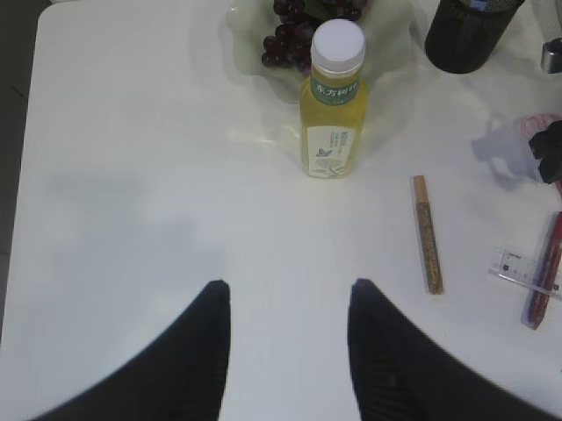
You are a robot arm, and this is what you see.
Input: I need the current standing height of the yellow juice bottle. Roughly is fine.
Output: 8 inches.
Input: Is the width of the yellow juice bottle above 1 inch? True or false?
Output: True.
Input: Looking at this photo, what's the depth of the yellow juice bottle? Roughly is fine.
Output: 14 inches.
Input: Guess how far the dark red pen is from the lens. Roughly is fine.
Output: 17 inches.
